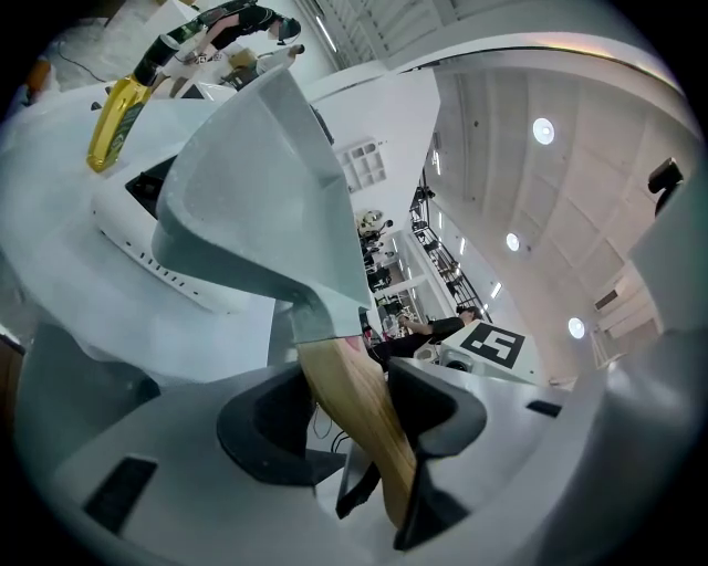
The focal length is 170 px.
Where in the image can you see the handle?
[357,411]

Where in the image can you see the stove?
(137, 239)

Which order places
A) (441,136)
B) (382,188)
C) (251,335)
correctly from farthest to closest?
1. (441,136)
2. (382,188)
3. (251,335)

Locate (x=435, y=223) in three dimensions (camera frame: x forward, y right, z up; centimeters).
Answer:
(703.4, 384.0, 259.1)

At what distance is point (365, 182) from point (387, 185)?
62.1 centimetres

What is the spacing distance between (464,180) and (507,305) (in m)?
5.270

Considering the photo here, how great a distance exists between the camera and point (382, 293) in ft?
18.077

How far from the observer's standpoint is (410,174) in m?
3.756

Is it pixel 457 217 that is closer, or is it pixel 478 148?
pixel 478 148

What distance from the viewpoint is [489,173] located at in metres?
4.412

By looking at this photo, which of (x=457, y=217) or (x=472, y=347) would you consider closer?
(x=472, y=347)

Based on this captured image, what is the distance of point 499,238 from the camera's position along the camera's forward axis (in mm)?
4861

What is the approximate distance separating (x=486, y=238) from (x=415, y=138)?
4508 millimetres

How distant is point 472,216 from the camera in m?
5.685

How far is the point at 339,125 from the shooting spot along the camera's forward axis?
2559 millimetres

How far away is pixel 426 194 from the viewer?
217.61 inches

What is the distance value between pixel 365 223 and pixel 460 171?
5363mm

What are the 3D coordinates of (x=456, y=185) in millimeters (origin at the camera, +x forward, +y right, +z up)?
(6119, 4620, 4209)

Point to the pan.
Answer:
(260,187)

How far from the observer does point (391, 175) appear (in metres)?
3.654
